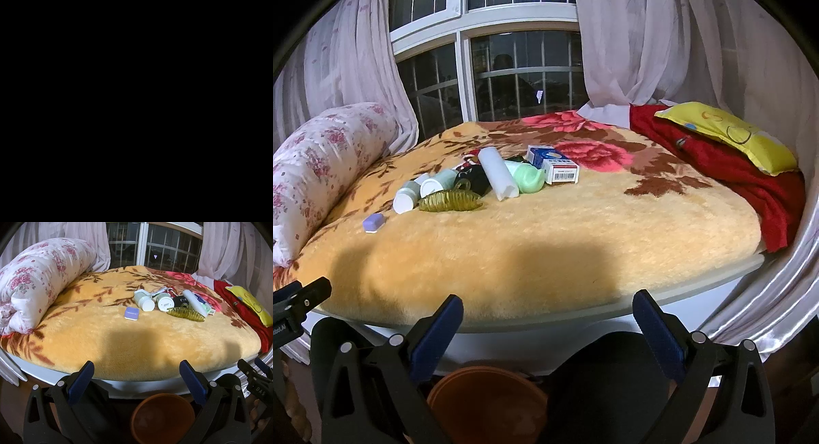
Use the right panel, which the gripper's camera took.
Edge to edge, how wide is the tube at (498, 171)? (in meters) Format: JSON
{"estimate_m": 0.031}
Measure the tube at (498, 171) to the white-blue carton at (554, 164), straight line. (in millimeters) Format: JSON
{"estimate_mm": 90}
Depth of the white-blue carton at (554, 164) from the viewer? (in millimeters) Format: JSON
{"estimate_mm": 309}
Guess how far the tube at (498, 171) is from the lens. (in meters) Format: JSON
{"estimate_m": 0.271}
